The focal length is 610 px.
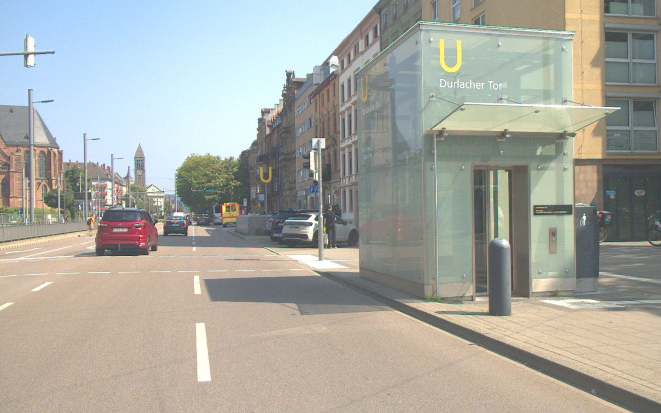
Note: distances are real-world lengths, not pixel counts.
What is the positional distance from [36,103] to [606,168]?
33.2 metres

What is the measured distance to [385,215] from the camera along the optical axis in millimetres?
11489

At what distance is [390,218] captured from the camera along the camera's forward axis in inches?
442

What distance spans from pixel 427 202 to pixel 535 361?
3.93m

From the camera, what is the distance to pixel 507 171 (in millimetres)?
10714

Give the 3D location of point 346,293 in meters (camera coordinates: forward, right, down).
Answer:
(11.14, 0.29, 1.51)

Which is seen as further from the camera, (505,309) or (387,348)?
(505,309)

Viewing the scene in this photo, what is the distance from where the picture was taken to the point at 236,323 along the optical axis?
8.36m

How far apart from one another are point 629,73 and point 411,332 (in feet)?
73.2

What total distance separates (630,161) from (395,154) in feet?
60.1

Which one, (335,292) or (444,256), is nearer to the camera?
(444,256)

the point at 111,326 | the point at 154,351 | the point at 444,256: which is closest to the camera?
the point at 154,351

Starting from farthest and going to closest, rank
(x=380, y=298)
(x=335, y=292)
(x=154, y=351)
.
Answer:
(x=335, y=292)
(x=380, y=298)
(x=154, y=351)

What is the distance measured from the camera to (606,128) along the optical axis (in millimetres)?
25208

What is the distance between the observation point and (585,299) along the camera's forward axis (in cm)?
981

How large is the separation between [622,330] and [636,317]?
109 centimetres

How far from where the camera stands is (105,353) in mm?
6581

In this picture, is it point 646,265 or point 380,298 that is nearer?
point 380,298

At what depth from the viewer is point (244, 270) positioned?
1551 centimetres

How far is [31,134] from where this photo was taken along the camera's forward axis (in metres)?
38.4

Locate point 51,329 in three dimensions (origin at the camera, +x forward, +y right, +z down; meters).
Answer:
(7.96, -3.63, 1.53)

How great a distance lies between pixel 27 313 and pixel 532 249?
7992mm

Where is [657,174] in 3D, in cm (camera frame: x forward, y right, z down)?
(2579, 1382, -128)
